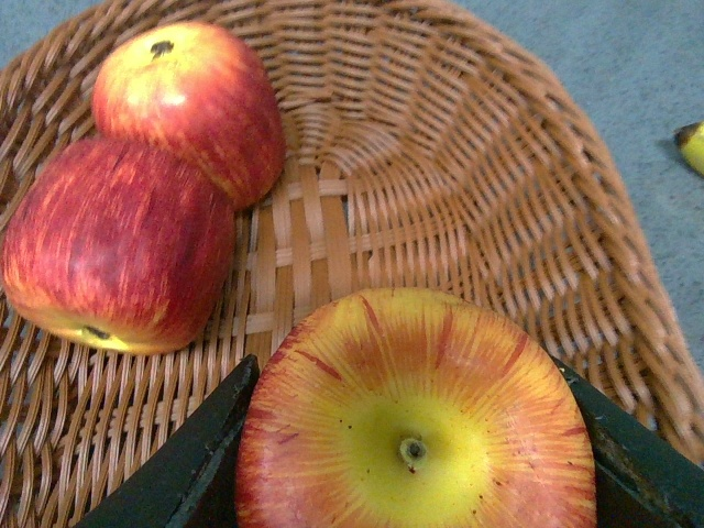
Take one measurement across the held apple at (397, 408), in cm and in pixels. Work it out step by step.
Real size ≈ 5.5 cm
Edges: (250, 408), (578, 408)
Size in the image = 578 - 250 = 328 px
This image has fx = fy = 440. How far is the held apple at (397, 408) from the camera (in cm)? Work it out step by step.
Depth = focal length · real size / size in the image = 440 · 5.5 / 328 = 7.4 cm
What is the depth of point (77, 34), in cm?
16.9
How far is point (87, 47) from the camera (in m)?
0.172
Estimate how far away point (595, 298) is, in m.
0.146
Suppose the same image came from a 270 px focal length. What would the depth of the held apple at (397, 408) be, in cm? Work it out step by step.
Depth = focal length · real size / size in the image = 270 · 5.5 / 328 = 4.5 cm
